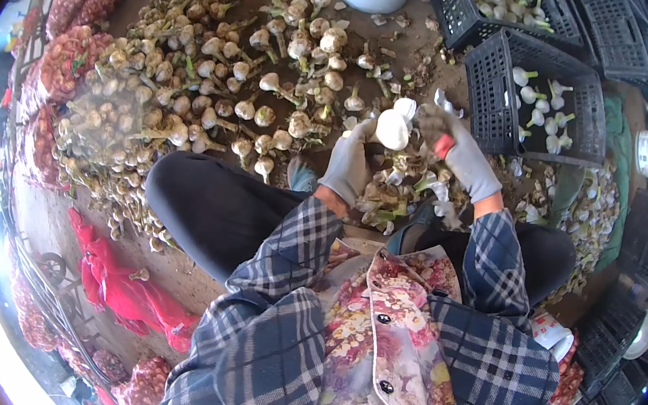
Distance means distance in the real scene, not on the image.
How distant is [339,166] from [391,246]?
356mm

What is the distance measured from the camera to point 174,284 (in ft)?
2.954

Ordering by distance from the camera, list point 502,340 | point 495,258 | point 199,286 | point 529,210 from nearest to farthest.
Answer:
point 502,340, point 495,258, point 529,210, point 199,286

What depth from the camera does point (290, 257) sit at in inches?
12.52

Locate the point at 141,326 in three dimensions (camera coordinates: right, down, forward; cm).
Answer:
(-114.4, 78.0, 106.2)

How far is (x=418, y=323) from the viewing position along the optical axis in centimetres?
22.7

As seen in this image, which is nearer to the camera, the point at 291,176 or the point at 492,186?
the point at 492,186

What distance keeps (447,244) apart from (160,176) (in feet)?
2.008

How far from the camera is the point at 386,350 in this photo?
0.610 ft

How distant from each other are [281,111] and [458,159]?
0.496m

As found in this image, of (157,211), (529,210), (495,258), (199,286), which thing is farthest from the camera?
(199,286)

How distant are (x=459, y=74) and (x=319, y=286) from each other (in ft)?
2.219

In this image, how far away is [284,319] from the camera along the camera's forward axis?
0.567 feet

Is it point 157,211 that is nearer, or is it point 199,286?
point 157,211

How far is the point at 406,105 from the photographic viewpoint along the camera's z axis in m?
0.307

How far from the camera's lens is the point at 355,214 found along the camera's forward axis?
68.1 cm

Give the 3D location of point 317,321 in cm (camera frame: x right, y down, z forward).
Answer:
(-0.7, 12.2, 22.9)

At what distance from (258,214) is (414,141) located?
456 mm

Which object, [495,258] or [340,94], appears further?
[340,94]

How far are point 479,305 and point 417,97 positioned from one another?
546 mm

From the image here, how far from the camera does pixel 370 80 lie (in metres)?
0.609

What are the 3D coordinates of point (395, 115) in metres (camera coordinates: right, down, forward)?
(0.101, -0.123, 0.320)

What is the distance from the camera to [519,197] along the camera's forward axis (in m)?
0.607
